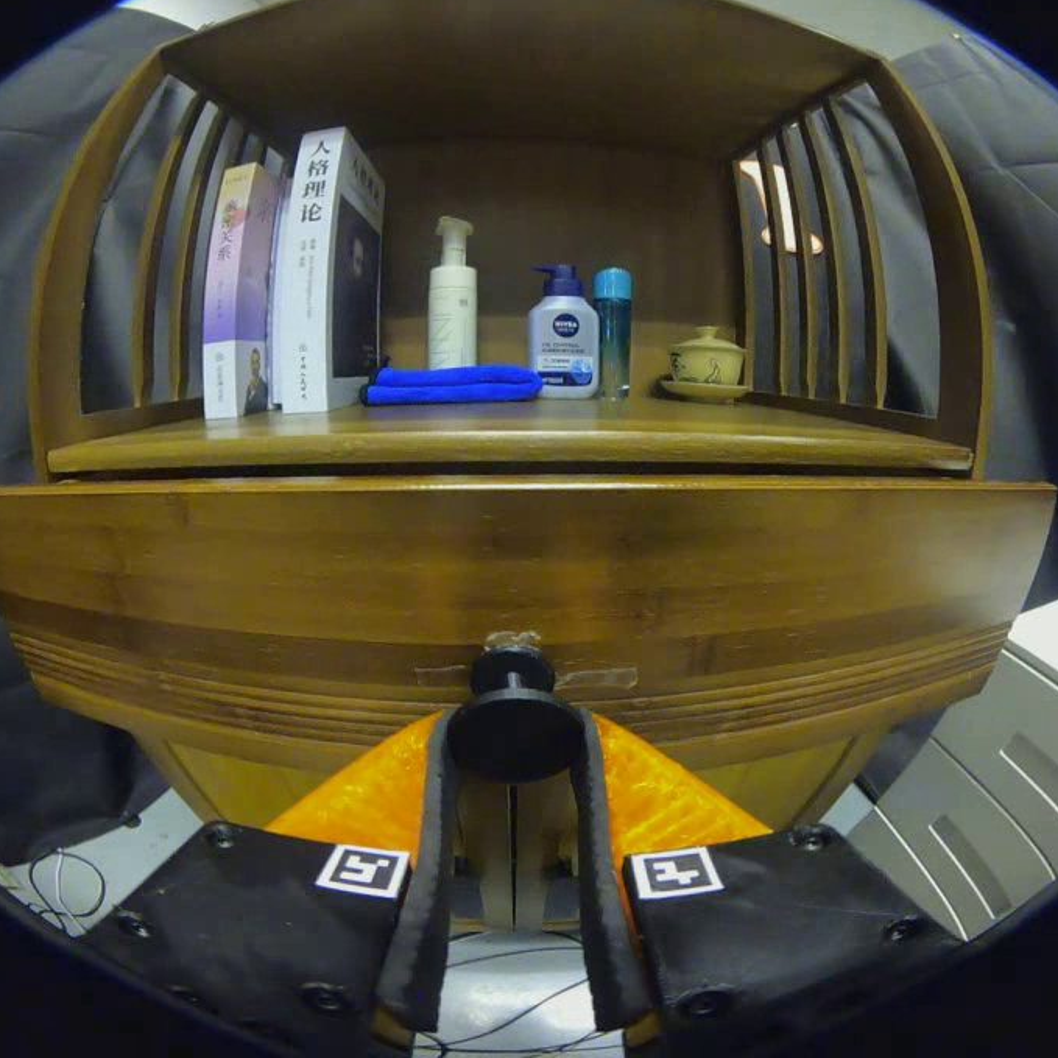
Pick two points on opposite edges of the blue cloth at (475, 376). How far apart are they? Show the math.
Actual size ≈ 12.6 cm
Endpoints: (377, 376), (538, 376)
Size in pixels = 538 − 377 = 161 px
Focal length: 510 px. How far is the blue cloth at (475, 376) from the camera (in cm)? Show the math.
Distance = focal length × actual size / size in pixels = 510 × 12.6 / 161 = 39.9 cm
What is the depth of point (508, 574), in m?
0.156
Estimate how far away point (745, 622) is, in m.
0.167
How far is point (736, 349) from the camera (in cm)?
43.7
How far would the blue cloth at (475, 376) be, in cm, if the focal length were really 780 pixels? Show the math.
Distance = focal length × actual size / size in pixels = 780 × 12.6 / 161 = 61.0 cm
